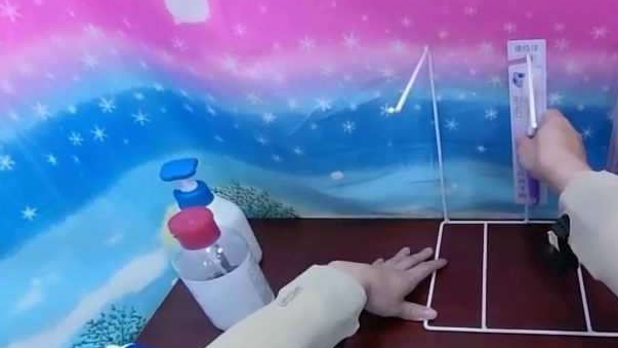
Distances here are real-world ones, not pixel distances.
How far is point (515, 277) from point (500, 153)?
0.608ft

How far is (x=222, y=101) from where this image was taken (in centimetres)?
61.0

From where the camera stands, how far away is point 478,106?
0.595 metres

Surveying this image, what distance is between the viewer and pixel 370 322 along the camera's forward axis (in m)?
0.585

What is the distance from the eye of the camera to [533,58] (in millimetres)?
489

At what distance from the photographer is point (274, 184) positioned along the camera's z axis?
72.6 centimetres

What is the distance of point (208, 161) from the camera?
2.423 feet

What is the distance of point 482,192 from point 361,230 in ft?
0.978

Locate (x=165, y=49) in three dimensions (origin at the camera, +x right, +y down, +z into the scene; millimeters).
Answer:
(-140, -140, 579)

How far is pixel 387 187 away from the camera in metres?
0.681

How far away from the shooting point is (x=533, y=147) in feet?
1.480

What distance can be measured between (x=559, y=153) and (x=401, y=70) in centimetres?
24.0

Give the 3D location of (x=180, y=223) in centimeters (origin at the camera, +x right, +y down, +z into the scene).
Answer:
(-12.5, 5.7, 54.6)

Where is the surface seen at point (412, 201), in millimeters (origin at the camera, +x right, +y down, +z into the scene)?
(146, 42, 697)

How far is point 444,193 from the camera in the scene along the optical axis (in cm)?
67.8

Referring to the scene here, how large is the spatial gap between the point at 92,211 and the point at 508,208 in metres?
0.516
